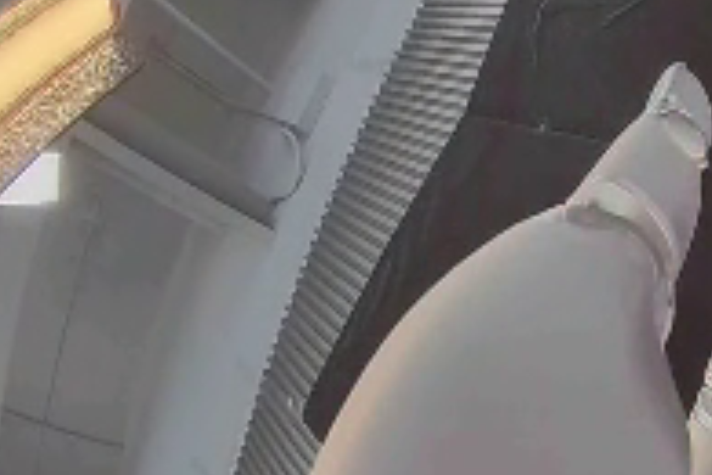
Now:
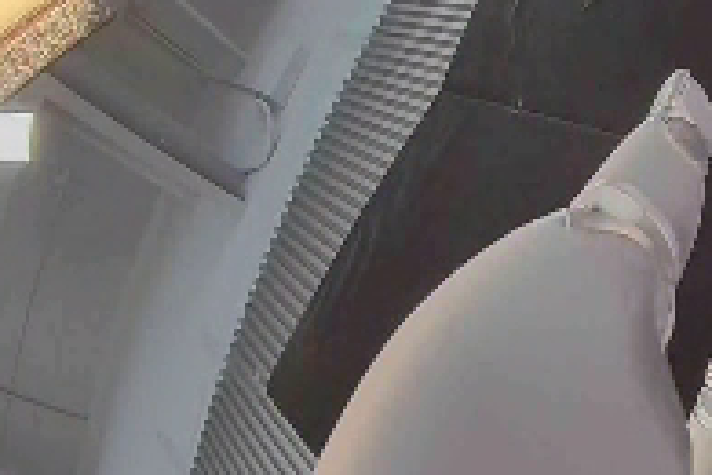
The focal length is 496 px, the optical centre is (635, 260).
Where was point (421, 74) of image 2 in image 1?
[445, 98]
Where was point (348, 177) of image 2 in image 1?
[376, 202]
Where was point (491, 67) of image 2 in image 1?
[514, 88]
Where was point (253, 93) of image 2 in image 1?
[279, 122]
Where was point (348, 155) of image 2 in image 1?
[375, 180]
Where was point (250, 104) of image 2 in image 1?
[276, 133]
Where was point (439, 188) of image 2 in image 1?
[468, 211]
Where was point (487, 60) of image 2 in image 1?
[511, 81]
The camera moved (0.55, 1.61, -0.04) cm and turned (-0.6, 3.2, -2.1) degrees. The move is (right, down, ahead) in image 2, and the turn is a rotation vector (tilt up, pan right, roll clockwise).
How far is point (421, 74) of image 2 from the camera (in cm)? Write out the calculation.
In image 1: (445, 98)
Lens distortion: too large to triangulate
Depth ≈ 140.4 cm
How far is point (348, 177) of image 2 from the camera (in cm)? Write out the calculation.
In image 1: (376, 202)
Lens distortion: too large to triangulate
Depth ≈ 142.6 cm
